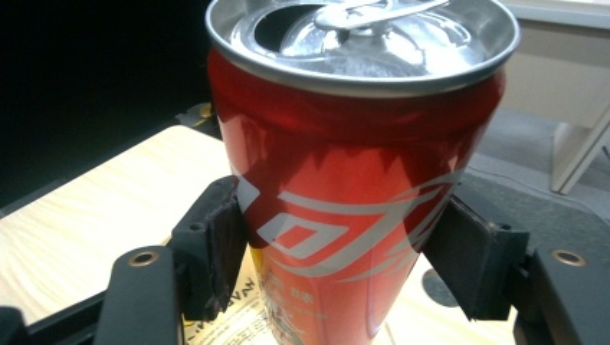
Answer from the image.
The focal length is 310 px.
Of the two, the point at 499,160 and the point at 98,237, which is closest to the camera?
point at 98,237

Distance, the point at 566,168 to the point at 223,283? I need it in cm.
173

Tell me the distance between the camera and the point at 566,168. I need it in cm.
136

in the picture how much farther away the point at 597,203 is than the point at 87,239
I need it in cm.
96

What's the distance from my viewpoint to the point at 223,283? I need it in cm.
8

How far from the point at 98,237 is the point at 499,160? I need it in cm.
176

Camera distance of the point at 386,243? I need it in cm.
7

